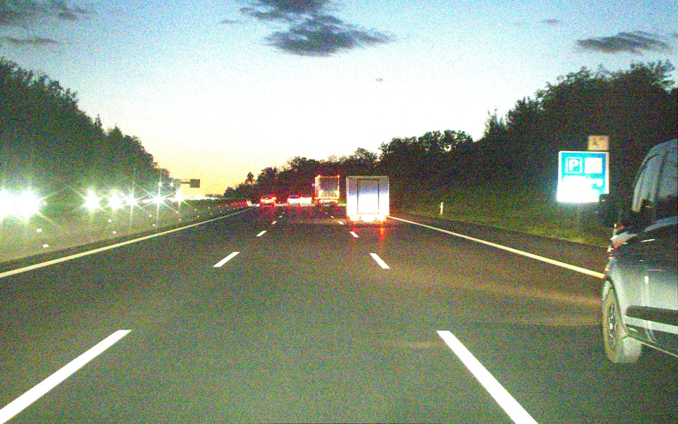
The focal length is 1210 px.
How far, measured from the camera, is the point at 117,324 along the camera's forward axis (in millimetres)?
13926

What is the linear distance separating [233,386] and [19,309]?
6658mm

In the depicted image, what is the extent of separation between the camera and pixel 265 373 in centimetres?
1017

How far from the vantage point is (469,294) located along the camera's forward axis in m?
18.5

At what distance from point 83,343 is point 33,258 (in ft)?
52.4

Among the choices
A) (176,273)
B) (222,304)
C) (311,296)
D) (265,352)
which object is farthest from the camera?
(176,273)

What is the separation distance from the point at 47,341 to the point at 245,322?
261 cm

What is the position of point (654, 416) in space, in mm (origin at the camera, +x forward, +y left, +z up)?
(8440, -2219, -1446)

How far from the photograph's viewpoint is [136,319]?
14.4m

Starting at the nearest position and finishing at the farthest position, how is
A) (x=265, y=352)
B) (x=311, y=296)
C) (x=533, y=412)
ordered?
(x=533, y=412) < (x=265, y=352) < (x=311, y=296)

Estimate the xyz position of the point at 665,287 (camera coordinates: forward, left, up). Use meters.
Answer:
(9.26, -2.52, -0.61)

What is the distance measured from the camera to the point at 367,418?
8.21 meters

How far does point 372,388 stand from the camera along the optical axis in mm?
9534

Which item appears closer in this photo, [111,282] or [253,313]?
[253,313]

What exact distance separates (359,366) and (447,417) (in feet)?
7.80

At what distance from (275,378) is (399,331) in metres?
3.71

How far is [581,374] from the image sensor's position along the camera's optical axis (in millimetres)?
10325

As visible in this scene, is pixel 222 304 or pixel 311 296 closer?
pixel 222 304

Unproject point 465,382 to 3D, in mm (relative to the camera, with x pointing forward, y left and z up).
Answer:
(9792, -1044, -1407)

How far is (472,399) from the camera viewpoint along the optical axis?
907 centimetres

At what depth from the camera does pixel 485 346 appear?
1207 cm

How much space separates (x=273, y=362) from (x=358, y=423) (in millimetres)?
2945

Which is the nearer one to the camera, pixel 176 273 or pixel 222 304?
pixel 222 304
